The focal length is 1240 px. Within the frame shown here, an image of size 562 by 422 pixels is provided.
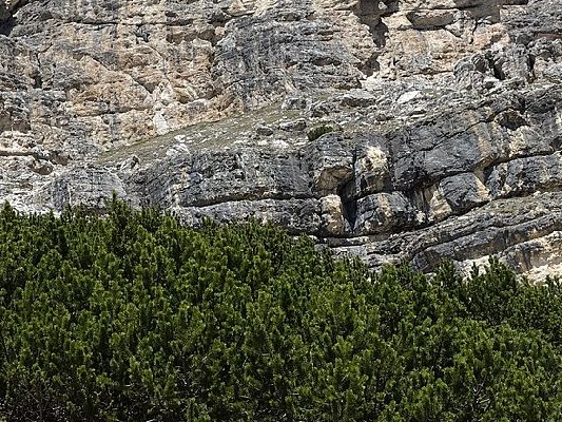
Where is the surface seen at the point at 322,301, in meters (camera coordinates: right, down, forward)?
(0.57, 1.27, 17.54)

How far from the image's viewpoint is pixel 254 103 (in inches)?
2957

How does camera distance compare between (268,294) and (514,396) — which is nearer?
(514,396)

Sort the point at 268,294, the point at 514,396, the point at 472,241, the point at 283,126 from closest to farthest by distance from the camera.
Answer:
the point at 514,396 → the point at 268,294 → the point at 472,241 → the point at 283,126

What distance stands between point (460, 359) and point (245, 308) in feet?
12.1

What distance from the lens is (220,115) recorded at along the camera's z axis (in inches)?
3011

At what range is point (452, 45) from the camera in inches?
3164

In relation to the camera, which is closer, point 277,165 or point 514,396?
point 514,396

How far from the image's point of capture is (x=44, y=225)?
23.7 meters

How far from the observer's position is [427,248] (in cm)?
5834

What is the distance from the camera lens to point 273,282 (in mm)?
19282

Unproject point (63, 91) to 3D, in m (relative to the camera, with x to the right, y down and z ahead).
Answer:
(-13.94, -7.67, 78.46)

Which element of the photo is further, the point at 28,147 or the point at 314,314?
the point at 28,147

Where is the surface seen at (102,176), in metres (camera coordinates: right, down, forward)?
(-9.75, -1.87, 67.01)

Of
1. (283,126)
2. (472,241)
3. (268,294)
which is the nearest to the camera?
(268,294)

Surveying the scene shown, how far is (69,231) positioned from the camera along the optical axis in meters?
22.5

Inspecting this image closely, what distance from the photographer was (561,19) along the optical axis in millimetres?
79672

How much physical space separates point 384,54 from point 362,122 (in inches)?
600

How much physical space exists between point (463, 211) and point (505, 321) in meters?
38.7

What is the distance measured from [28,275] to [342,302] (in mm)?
5292

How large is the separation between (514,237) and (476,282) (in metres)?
33.0

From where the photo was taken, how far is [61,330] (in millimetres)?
16083

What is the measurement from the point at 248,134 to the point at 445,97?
11071 millimetres
